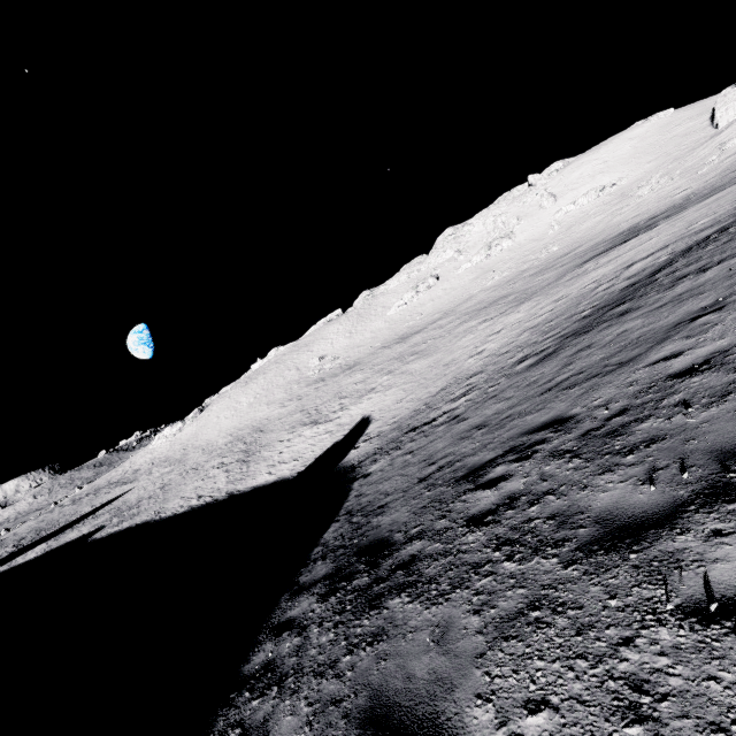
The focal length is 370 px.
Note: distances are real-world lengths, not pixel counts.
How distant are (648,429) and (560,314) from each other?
1732 cm

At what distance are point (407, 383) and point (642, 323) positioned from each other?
996 inches

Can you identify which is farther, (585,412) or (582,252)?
(582,252)

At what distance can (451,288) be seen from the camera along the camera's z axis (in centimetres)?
6881

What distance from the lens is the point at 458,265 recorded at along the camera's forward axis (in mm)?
74812

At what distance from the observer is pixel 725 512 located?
3.02 meters

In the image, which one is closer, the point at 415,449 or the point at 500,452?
the point at 500,452

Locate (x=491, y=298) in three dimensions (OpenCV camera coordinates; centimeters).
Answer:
(1641, -923, 4884)

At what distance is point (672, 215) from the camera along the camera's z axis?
29031mm

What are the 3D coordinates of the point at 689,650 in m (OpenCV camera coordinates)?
(1.99, 1.75, 2.28)

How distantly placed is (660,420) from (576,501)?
1836mm

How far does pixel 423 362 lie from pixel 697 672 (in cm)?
3599

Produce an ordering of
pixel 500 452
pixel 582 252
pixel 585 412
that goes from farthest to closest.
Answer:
pixel 582 252
pixel 500 452
pixel 585 412

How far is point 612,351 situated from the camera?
959 cm

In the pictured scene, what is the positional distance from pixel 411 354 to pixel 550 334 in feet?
87.1

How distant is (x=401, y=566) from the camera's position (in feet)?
18.2

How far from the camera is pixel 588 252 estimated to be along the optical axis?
38.9 m

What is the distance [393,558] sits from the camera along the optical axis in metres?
5.97

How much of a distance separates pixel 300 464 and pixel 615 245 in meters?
32.8

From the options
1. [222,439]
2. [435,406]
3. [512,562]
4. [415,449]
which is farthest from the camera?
[222,439]

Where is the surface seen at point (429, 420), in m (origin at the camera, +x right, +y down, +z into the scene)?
(3.19, 2.72, 19.11)

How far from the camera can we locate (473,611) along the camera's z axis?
367cm

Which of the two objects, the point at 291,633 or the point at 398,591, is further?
the point at 291,633
